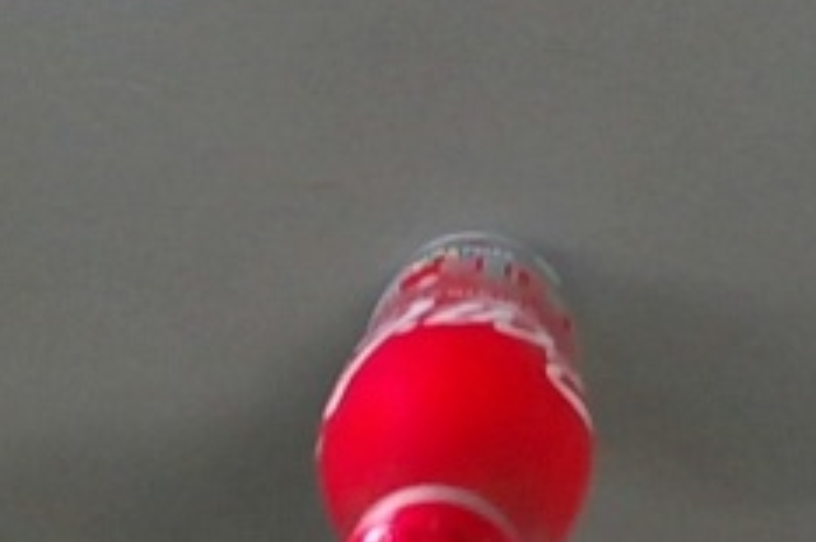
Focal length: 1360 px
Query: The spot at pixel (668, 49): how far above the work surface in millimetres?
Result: 0mm.
